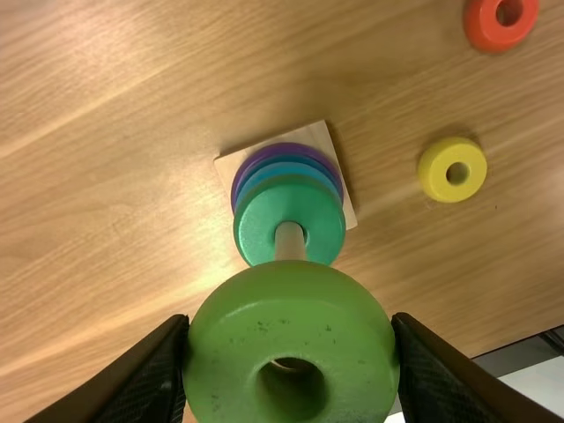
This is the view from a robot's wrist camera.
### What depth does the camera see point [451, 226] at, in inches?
11.2 in

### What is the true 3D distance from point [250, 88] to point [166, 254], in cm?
15.0 cm

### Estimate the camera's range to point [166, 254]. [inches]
11.3 in

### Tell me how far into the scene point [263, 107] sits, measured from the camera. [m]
0.252 m

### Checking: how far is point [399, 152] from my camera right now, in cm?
26.4 cm

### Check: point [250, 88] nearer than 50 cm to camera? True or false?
true

